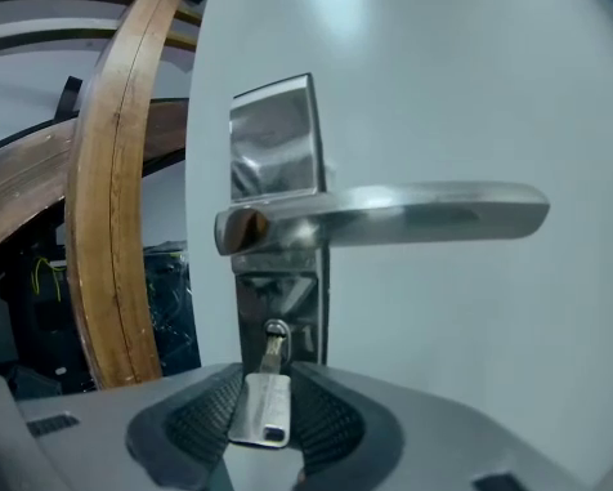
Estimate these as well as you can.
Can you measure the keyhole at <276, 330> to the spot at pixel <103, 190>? 43.1 centimeters
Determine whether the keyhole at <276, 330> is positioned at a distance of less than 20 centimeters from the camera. Yes
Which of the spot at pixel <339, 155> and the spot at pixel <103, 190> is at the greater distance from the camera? The spot at pixel <103, 190>
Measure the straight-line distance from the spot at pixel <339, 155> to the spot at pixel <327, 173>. 1.4 centimeters
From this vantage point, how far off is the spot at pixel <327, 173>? 12.1 centimeters
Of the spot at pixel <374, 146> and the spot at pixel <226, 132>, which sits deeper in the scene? The spot at pixel <226, 132>
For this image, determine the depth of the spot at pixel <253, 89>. 13.2 centimeters
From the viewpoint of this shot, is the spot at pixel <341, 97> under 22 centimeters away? Yes
